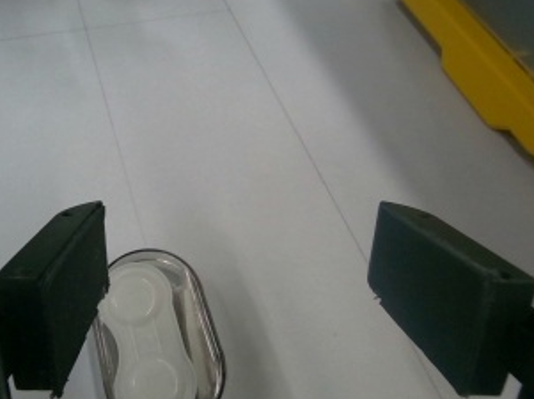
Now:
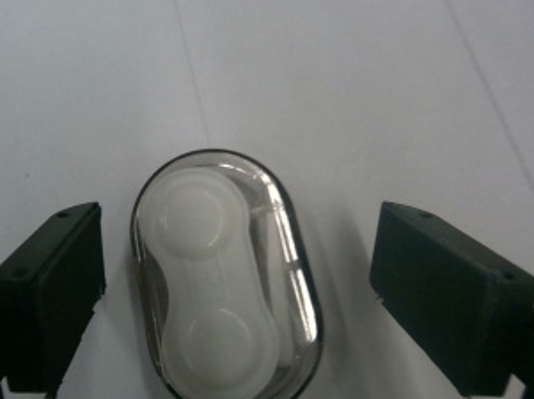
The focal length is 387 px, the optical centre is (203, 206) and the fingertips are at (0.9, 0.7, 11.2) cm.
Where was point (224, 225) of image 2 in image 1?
[156, 300]
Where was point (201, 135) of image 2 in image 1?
[139, 240]
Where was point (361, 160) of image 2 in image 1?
[248, 250]
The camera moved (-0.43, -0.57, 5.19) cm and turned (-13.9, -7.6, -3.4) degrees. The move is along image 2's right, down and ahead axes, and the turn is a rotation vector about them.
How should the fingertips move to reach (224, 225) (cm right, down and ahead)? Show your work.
Same point in image 1: (156, 300)
Lens distortion: small
With the camera's turn undone = (156, 300) rotated by (13.9, 7.6, 3.4) degrees = (206, 203)
Disparity in y = 203 - 225 = -22 px
Pixels from centre = 203 - 206 = -3 px
Depth = (focal length * move down - pixels from centre * move ahead) / disparity = (387 * (-0.57) - (-3) * 5.19) / (-22) = (-220.59 - (-15.57)) / (-22) = -205.02 / (-22) = 9.3 cm
Right of the camera = (x - centre x) * depth / focal length = (224 - 203) * 9.3 / 387 = 0.5 cm
Down from the camera = (y - centre y) * depth / focal length = (225 - 206) * 9.3 / 387 = 0.5 cm
From the fingertips = (right, down, depth) - fingertips = (0.5, 0.5, 9.3) - (0.9, 0.7, 11.2) = (-0.4, -0.2, -1.9) cm
Between the fingers? yes
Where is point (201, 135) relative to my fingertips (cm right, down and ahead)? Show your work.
Same point in image 1: (139, 240)
Lens distortion: small
With the camera's turn undone = (139, 240) rotated by (13.9, 7.6, 3.4) degrees = (192, 143)
Disparity in x = 192 - 201 = -9 px, too small to triangulate
Estimated depth: about 12.2 cm
Right of the camera = (x - centre x) * depth / focal length = (201 - 203) * 12.2 / 387 = -0.1 cm
Down from the camera = (y - centre y) * depth / focal length = (135 - 206) * 12.2 / 387 = -2.2 cm
From the fingertips = (right, down, depth) - fingertips = (-0.1, -2.2, 12.2) - (0.9, 0.7, 11.2) = (-1.0, -2.9, 1.0) cm
Between the fingers? no
